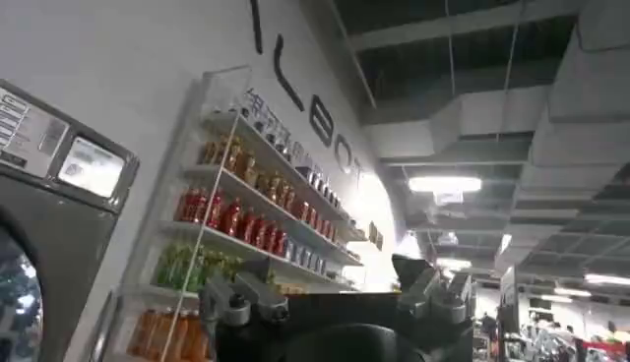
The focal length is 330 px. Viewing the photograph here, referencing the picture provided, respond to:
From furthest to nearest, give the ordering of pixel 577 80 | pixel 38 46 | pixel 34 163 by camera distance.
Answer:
pixel 577 80 → pixel 38 46 → pixel 34 163

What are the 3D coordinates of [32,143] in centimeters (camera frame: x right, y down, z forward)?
(-46.3, -7.2, 52.2)

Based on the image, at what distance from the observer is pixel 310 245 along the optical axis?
3.133 m

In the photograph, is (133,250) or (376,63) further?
(376,63)

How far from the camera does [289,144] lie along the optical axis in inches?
121.01

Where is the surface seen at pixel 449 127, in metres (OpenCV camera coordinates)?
(2.048, -0.943, 5.099)

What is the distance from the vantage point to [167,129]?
1.830 metres

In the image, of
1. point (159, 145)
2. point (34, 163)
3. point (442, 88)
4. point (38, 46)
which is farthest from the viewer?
point (442, 88)

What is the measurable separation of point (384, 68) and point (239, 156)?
12.643 ft

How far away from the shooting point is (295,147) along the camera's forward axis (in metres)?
3.197

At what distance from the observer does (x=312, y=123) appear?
138.77 inches

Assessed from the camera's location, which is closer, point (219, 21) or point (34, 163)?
point (34, 163)

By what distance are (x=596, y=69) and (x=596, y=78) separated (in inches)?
5.06

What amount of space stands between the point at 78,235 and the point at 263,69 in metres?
2.321

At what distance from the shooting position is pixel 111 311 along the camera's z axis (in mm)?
1566

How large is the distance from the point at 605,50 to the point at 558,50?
1.242 metres

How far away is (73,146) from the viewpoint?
0.576 meters

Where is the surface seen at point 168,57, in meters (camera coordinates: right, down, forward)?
(-0.844, -0.731, 1.822)

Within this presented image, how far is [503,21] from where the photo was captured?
3384 millimetres

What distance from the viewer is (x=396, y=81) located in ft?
17.001

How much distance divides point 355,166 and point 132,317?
12.206 feet

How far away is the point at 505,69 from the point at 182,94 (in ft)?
14.014

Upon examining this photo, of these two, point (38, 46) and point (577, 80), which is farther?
point (577, 80)
